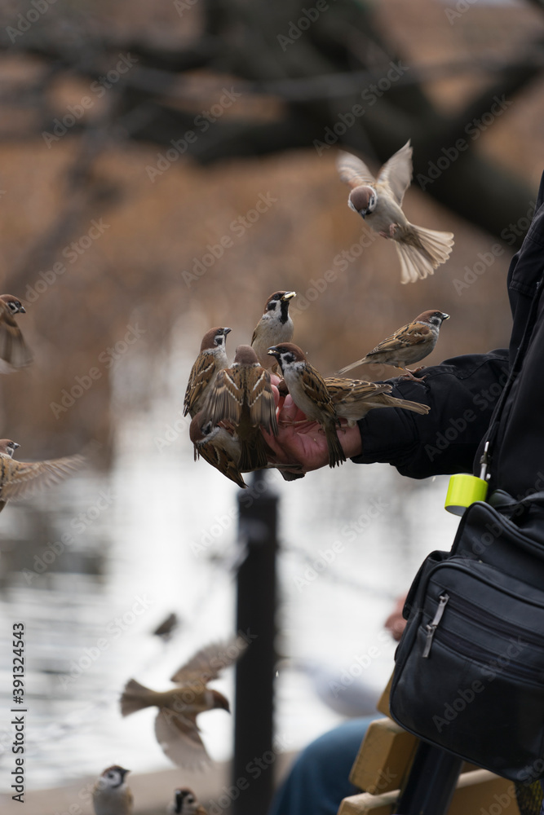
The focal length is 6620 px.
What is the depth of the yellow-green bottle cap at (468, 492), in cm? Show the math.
Edge pixels: (446, 495), (486, 494)
Real span ≈ 3.8 cm
Span in the image = √((486 - 446)² + (495 - 494)²) = 40 px
Distance from the camera = focal length × real span / span in the image = 6620 × 3.8 / 40 = 628.9 cm
